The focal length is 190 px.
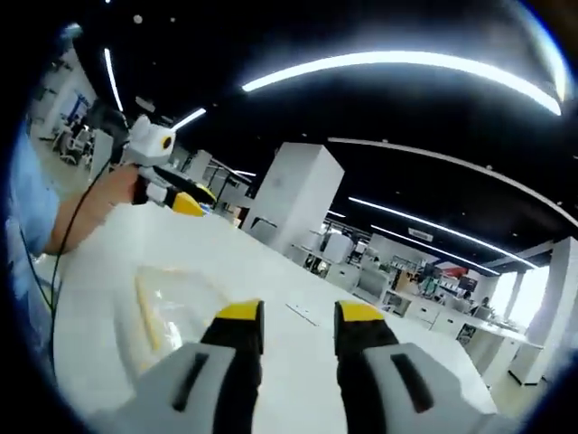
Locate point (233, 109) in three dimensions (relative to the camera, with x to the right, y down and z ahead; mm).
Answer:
(-1430, -2348, 3404)

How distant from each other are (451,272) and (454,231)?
1.343 m

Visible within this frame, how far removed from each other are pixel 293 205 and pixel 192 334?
116.34 inches

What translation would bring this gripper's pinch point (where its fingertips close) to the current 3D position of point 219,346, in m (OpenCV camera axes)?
(-0.043, -0.006, -0.070)

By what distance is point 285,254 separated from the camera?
325.6 centimetres

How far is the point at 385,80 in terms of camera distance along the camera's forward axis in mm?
1573

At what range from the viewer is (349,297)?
0.912 meters

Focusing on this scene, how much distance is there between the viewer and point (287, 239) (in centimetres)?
321.6

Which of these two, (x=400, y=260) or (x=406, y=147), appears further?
(x=400, y=260)

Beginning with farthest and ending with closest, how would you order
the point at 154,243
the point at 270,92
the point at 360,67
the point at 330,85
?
the point at 270,92 → the point at 330,85 → the point at 360,67 → the point at 154,243

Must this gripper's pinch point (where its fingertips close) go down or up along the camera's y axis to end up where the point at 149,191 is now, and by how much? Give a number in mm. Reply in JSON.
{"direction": "up", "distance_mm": 97}

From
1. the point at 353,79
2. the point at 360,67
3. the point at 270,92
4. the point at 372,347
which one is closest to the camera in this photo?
the point at 372,347

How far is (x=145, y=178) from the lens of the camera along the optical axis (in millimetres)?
215

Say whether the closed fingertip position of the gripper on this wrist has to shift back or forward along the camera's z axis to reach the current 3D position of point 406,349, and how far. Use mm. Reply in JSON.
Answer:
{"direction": "back", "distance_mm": 74}

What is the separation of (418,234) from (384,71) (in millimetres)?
4199

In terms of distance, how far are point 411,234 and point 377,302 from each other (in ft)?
11.487

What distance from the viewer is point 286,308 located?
0.503m

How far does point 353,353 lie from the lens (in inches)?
2.44

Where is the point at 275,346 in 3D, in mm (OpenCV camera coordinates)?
(-48, 240, 300)

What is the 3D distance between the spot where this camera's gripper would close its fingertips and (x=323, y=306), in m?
0.585

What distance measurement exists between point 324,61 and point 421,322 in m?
2.988

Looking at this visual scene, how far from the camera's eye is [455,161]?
1.778 metres

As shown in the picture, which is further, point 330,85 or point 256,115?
point 256,115

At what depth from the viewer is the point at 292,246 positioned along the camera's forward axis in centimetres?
331.5

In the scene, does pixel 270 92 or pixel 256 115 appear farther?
pixel 256 115

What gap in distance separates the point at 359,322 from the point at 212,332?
71 millimetres

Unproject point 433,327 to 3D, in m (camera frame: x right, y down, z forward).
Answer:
(1.508, 1.229, 1.505)
